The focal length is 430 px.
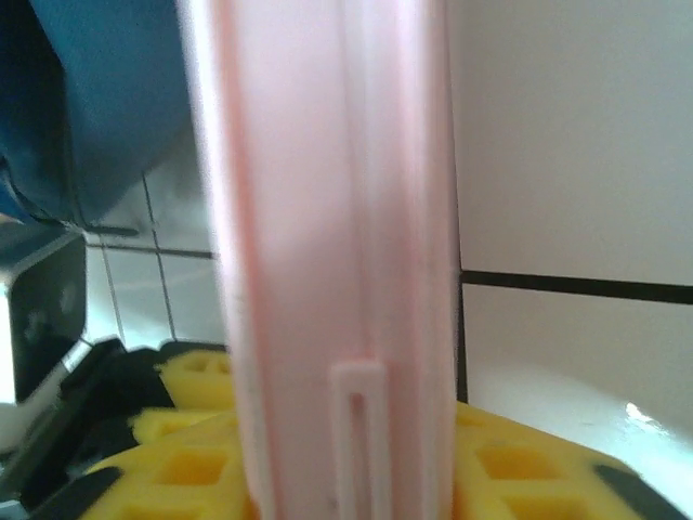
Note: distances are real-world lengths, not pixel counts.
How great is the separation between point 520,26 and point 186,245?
0.19 meters

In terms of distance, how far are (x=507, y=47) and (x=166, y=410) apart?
0.15 m

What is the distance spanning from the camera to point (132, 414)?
157mm

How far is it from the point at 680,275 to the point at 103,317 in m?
0.40

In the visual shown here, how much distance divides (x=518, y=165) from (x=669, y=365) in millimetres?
55

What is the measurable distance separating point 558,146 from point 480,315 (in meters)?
0.05

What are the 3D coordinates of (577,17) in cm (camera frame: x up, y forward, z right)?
(5.1, 8.8, 4.8)

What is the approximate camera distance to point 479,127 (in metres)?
0.11

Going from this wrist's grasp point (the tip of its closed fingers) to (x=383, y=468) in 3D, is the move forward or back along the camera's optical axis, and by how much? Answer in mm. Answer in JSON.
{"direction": "back", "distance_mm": 38}

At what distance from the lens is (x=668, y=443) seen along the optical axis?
94 millimetres

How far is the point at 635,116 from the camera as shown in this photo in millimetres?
85

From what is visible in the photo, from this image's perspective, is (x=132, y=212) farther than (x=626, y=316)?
Yes

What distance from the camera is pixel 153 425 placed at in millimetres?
134

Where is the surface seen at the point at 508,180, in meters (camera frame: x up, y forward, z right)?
(0.021, 0.105, 0.040)

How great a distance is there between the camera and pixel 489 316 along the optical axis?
116mm

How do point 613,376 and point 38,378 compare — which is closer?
point 613,376

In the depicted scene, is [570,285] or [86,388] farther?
[86,388]

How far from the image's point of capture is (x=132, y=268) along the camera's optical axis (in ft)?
0.96

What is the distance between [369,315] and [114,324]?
35.6 cm

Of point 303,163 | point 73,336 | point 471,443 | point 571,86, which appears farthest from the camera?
point 73,336

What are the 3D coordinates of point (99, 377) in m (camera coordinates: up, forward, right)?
(-0.042, 0.158, -0.092)

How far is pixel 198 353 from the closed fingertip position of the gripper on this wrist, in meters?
0.09

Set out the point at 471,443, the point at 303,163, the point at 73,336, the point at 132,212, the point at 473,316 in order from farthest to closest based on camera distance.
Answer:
1. the point at 132,212
2. the point at 73,336
3. the point at 473,316
4. the point at 471,443
5. the point at 303,163

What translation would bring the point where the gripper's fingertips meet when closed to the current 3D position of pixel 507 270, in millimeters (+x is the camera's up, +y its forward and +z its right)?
(33, 17, 40)

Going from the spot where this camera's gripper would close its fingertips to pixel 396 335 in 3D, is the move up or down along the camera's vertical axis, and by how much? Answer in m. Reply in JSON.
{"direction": "up", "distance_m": 0.026}

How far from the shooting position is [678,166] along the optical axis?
0.08 metres

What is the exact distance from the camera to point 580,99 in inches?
3.58
